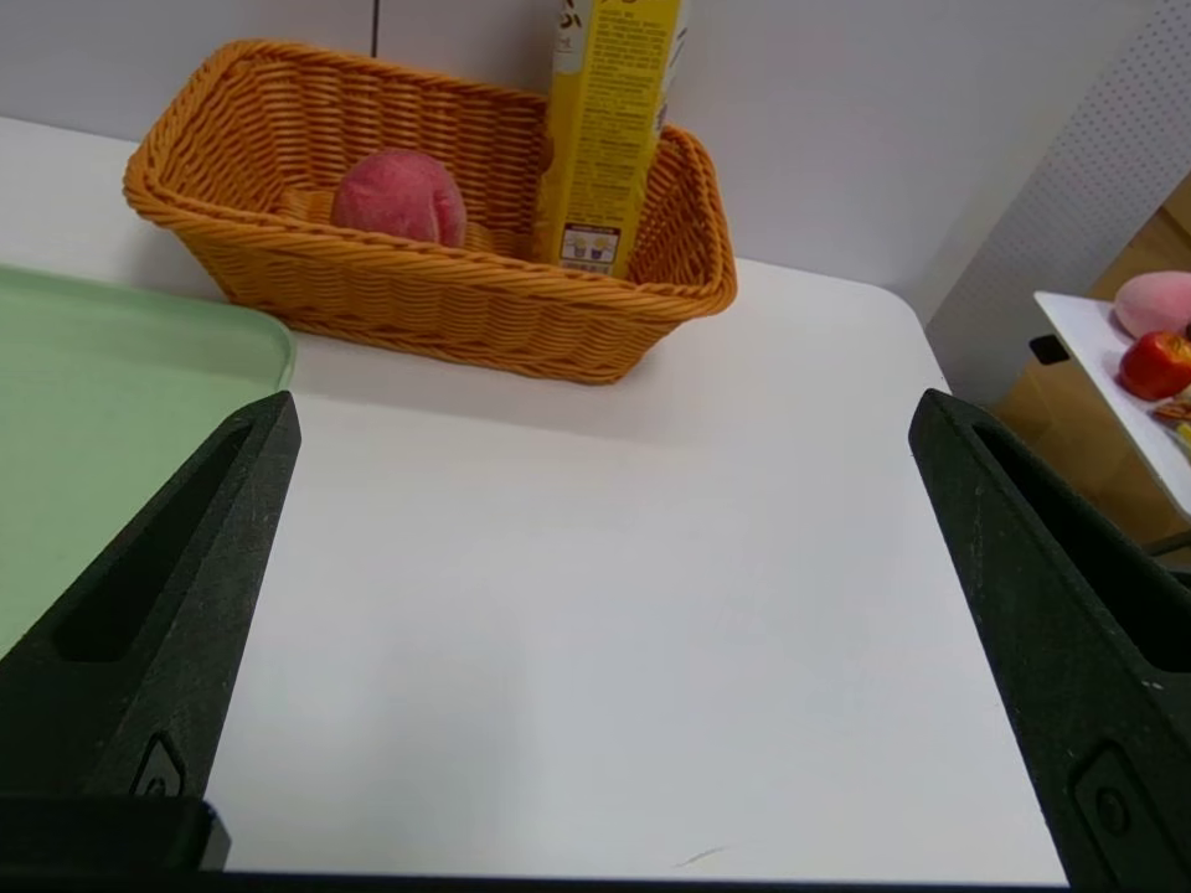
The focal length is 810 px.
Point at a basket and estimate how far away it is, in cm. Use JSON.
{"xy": [285, 109], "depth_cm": 49.5}
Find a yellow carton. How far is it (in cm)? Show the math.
Pixel: (601, 60)
Edges: (549, 123), (657, 139)
Apparent span = sqrt((657 - 549)^2 + (139 - 123)^2) = 109 px
Actual span: about 5.6 cm
Distance = focal length * actual span / apparent span = 810 * 5.6 / 109 = 41.6 cm
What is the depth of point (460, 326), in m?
0.422
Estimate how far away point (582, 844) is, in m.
0.290
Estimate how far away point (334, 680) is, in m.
0.314
